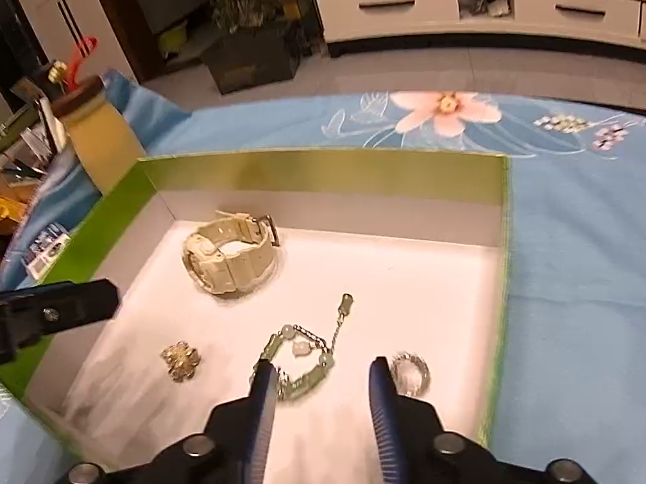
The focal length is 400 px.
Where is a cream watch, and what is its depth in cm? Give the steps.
Pixel: (219, 273)
Edges: (183, 251), (275, 256)
Size in pixels = √((275 − 183)² + (256 − 251)²) = 92 px
Physical size ≈ 6.2 cm
Distance from the camera = focal length × physical size / size in pixels = 400 × 6.2 / 92 = 27.0 cm
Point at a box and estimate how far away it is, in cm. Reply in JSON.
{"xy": [397, 230], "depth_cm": 25.9}
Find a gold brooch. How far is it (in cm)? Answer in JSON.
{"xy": [179, 357], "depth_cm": 23.1}
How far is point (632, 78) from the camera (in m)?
1.145
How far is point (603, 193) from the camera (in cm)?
24.9
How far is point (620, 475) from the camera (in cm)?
13.5
